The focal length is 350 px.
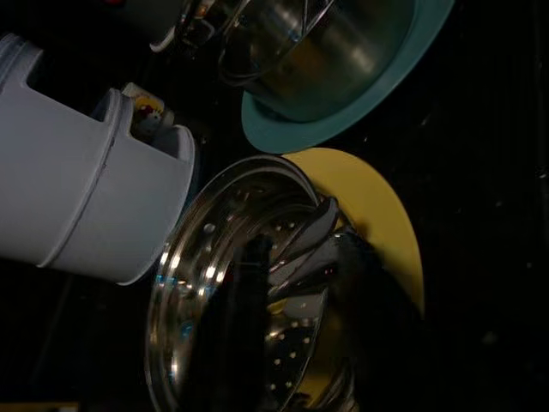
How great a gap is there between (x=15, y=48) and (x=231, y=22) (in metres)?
0.207

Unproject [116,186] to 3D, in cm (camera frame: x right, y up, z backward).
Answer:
(-16.4, 1.6, -35.9)

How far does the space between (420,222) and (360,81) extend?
11.6 centimetres

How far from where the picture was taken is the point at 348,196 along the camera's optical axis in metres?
0.218

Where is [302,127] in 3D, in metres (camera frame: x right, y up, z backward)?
(0.021, 0.061, -0.288)

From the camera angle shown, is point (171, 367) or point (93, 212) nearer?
point (171, 367)

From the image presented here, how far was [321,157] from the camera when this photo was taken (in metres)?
0.243

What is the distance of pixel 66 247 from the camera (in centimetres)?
35.0

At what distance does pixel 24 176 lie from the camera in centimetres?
30.6

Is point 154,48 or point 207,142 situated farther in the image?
point 154,48

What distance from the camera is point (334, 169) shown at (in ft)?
0.762

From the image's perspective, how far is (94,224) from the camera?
0.353 m

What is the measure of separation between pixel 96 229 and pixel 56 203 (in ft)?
0.149

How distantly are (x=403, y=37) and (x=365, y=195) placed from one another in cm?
12.2

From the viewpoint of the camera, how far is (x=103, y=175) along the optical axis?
351 millimetres

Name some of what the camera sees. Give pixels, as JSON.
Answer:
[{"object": "spoons", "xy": [309, 252]}]

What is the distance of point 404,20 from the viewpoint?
242mm

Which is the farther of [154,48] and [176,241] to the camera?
[154,48]
